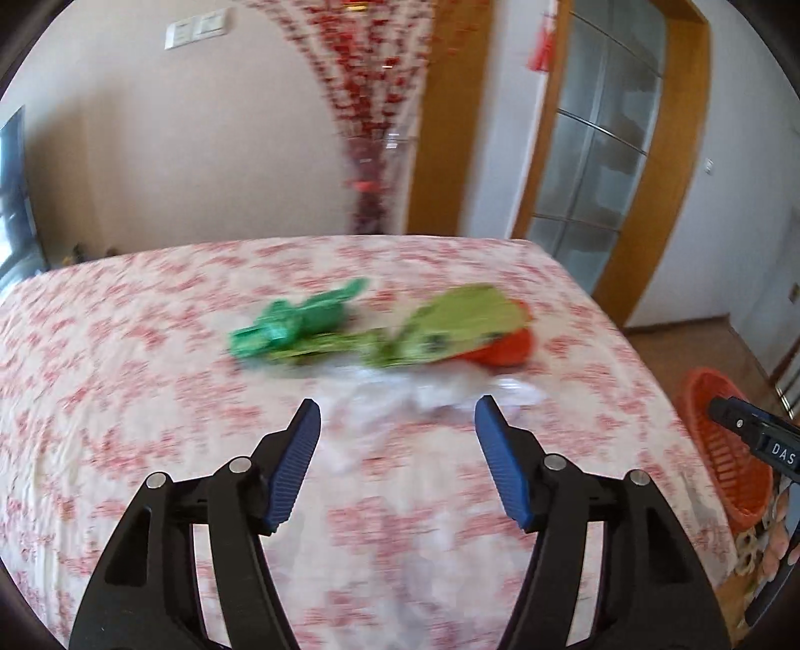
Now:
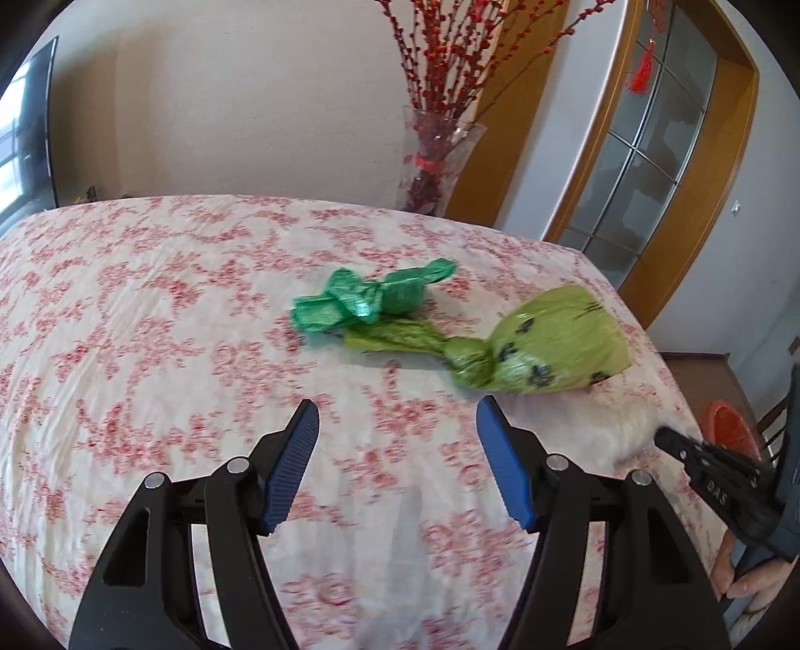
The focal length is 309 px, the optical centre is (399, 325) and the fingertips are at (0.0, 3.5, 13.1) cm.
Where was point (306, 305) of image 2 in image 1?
[239, 336]
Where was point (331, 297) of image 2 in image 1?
[256, 327]
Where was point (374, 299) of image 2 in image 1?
[289, 324]
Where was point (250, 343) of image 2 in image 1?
[202, 372]
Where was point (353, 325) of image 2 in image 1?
[278, 347]
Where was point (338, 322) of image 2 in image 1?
[263, 347]
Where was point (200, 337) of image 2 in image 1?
[166, 372]
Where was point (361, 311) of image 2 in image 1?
[276, 335]
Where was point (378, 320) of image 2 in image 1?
[297, 340]
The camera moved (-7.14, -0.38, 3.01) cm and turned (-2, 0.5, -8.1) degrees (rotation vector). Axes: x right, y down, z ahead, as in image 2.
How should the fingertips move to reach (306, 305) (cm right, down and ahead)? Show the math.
Match in image 1: (239, 336)
Lens distortion: too large to triangulate
Depth ≈ 20.0 cm
Right of the camera ≈ -6.2 cm
Down from the camera ≈ -1.3 cm
From the fingertips = (right, down, depth) − fingertips = (-6.2, -1.3, 20.0) − (0.0, 3.5, 13.1) = (-6.2, -4.8, 6.9) cm
Between the fingers? no
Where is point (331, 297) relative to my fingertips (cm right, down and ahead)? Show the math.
Match in image 1: (256, 327)
Lens distortion: too large to triangulate
Depth ≈ 20.6 cm
Right of the camera = (x − centre x) × depth / focal length = (331 − 399) × 20.6 / 309 = -4.5 cm
Down from the camera = (y − centre y) × depth / focal length = (297 − 325) × 20.6 / 309 = -1.9 cm
From the fingertips = (right, down, depth) − fingertips = (-4.5, -1.9, 20.6) − (0.0, 3.5, 13.1) = (-4.5, -5.4, 7.5) cm
Between the fingers? no
